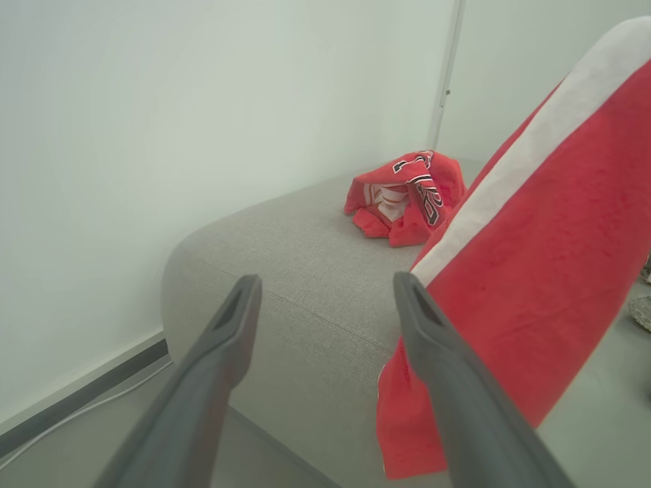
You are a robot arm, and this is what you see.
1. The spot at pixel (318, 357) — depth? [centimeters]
37.4cm
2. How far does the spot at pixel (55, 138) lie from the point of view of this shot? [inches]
18.4in
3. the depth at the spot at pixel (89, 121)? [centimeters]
49.4cm
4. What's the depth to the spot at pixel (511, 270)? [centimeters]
21.4cm
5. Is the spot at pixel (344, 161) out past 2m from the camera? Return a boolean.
False
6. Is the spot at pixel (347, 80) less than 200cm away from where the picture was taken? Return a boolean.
True
